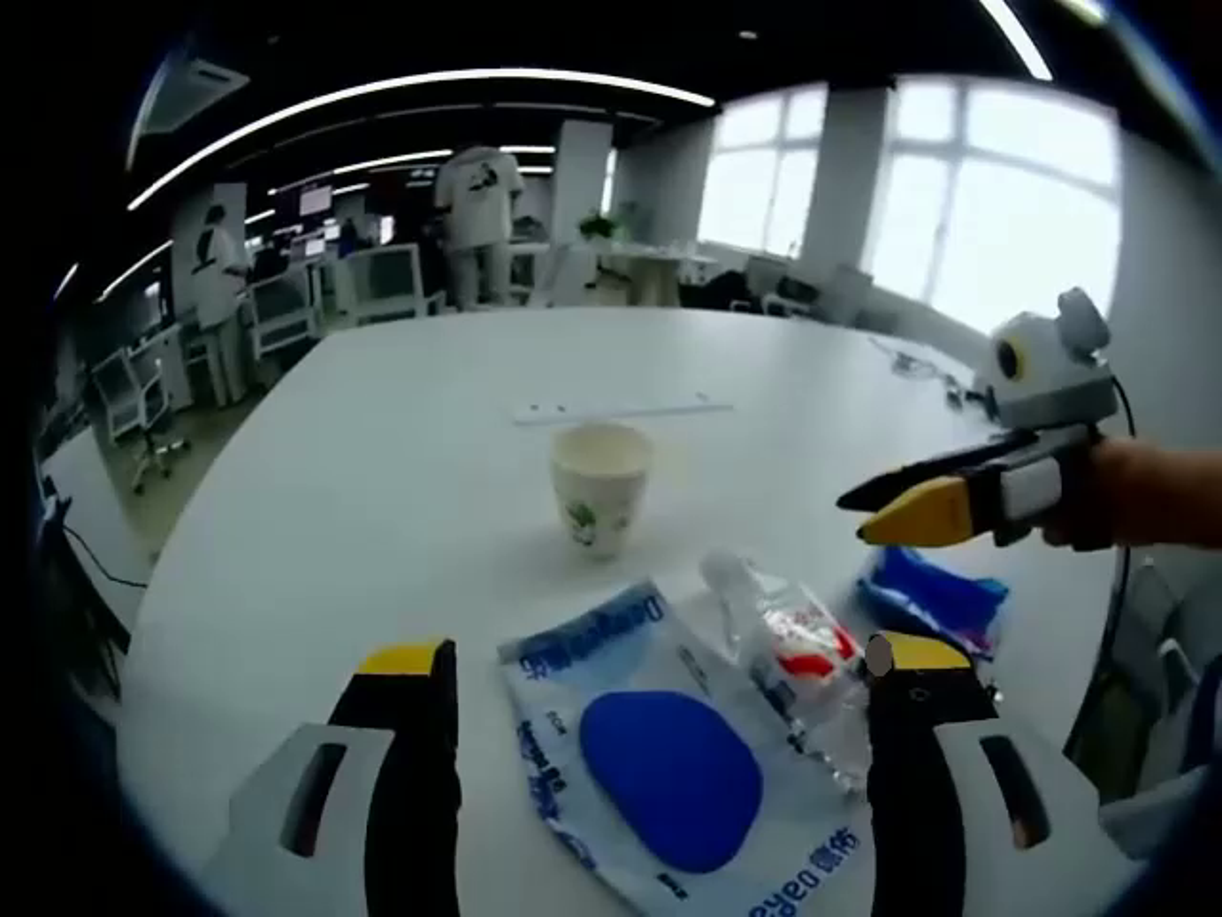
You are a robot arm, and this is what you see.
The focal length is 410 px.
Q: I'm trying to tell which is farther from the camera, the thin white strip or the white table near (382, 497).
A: The thin white strip
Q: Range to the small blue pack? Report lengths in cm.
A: 24.5 centimetres
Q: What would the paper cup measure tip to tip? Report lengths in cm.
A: 9.6 centimetres
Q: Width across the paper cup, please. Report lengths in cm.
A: 5.7 centimetres
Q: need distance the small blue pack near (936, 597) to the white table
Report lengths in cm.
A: 47.3 centimetres
